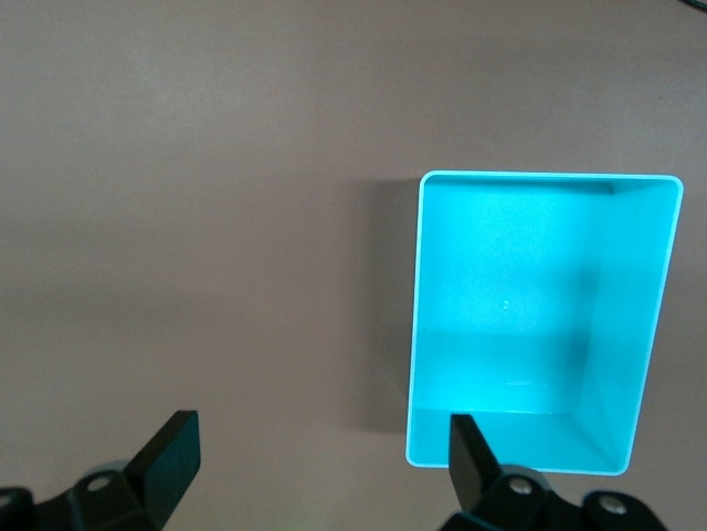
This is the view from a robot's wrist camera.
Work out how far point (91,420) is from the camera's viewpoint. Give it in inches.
23.6
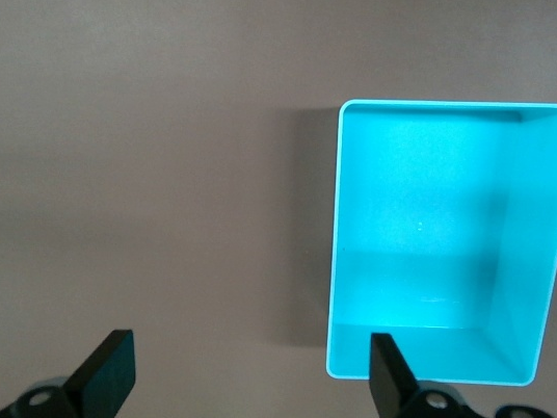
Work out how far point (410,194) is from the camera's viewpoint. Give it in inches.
20.1
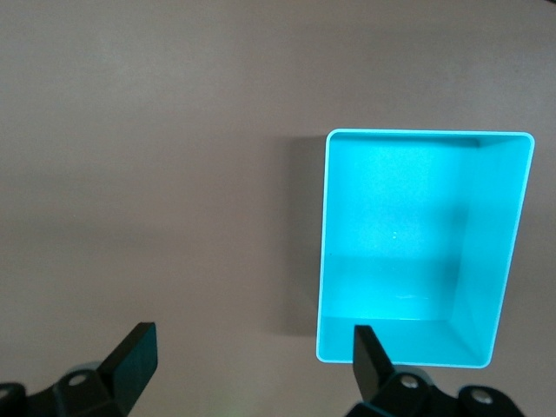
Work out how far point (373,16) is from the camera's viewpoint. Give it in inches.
18.0
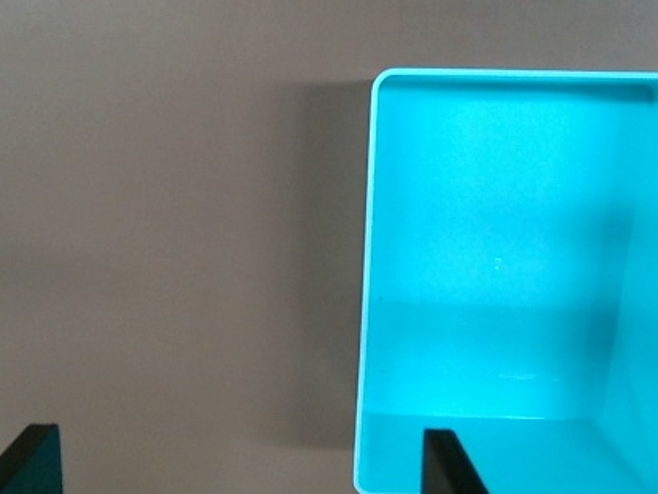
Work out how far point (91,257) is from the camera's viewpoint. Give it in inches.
20.9
